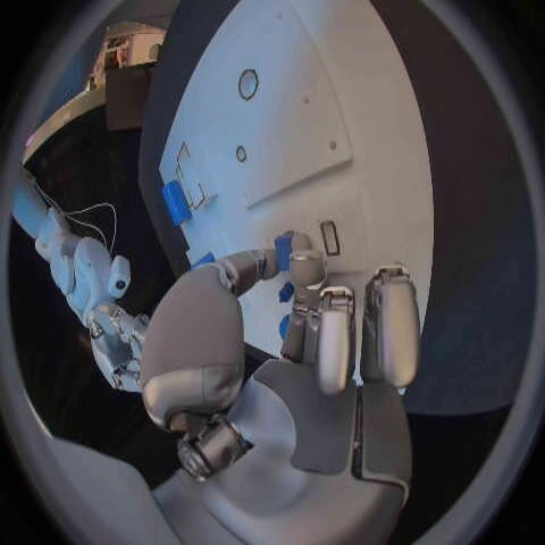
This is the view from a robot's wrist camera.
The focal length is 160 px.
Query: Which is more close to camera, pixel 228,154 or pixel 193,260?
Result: pixel 228,154
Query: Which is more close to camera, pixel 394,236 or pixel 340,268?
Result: pixel 394,236
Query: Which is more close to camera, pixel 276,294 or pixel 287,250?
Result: pixel 287,250
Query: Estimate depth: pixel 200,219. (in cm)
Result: ~23.7 centimeters
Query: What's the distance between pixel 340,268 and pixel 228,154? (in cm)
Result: ~14.1 centimeters
